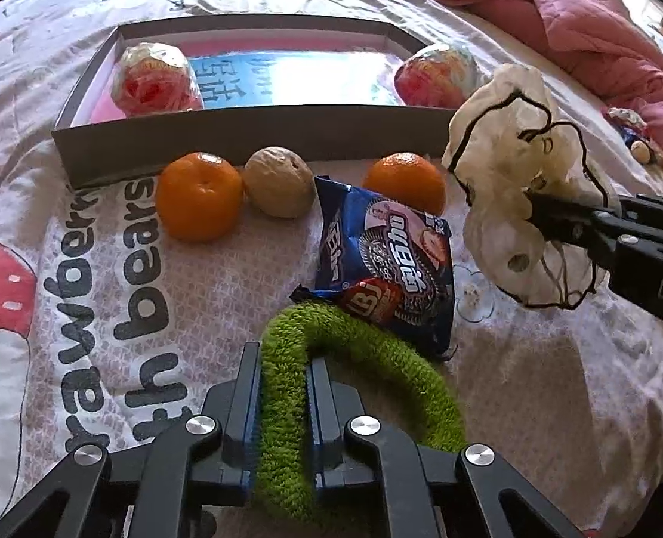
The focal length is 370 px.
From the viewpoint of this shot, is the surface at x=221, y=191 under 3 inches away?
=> no
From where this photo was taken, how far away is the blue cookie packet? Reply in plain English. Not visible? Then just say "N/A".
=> The blue cookie packet appears at a camera distance of 5.0 inches.
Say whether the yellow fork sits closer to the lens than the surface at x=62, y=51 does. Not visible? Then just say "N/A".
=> N/A
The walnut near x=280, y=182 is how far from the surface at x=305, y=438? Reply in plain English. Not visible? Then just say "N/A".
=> Going straight from the surface at x=305, y=438 to the walnut near x=280, y=182 covers 4.0 inches.
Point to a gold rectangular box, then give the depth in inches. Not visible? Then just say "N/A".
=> N/A
